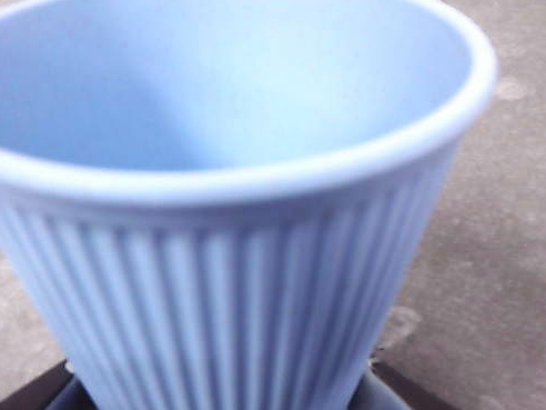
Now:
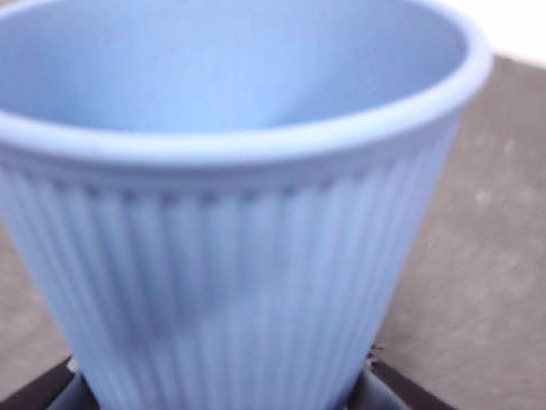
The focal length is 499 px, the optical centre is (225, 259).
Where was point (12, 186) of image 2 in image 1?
moved
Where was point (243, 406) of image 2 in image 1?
moved
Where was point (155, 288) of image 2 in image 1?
moved
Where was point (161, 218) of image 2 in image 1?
moved
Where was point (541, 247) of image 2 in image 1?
out of view
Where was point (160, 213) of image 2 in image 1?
moved
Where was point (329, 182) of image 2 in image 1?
moved
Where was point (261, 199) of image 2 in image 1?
moved
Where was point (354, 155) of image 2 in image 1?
moved
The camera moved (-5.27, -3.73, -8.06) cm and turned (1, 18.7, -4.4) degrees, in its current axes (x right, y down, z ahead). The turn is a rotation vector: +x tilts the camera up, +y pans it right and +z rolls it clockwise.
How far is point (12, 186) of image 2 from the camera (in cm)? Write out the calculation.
In image 1: it moved, so can't triangulate
Depth by eye ≈ 5.8 cm
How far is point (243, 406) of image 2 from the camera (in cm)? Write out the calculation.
In image 1: it moved, so can't triangulate
Depth by eye ≈ 8.2 cm
